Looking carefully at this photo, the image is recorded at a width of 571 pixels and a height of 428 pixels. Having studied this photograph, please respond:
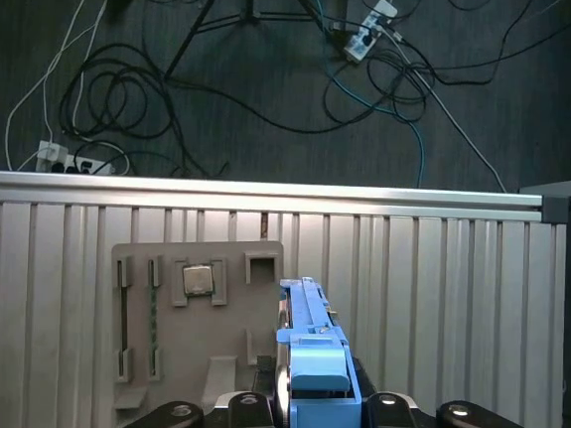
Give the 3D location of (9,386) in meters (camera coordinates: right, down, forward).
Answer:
(-0.331, 0.207, 0.459)

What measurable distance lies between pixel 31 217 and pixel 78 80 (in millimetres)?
1029

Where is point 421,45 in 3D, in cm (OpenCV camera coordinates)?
(49.4, -61.2, 143.4)

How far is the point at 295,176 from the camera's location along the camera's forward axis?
136.8 centimetres

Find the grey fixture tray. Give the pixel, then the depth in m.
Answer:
(158,331), 0.470 m

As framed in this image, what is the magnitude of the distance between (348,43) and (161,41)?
64.3 centimetres

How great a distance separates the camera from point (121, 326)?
45.9cm

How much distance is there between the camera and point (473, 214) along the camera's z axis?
0.527m

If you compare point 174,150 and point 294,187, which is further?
point 174,150

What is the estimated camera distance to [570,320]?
4.805 ft

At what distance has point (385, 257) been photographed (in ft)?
1.685

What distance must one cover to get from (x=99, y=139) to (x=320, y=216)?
1071 millimetres

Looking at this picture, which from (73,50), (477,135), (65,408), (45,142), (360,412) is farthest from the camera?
(477,135)

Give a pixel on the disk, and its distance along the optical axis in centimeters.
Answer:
(306, 322), 15.0 centimeters

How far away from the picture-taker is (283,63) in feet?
4.537

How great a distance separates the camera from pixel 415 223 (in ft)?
1.708

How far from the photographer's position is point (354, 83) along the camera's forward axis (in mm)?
1405

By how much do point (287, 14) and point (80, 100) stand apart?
76.0cm

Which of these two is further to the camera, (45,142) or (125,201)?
(45,142)

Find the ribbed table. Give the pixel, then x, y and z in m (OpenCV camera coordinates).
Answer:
(445, 282), at (0.213, 0.092, 0.519)
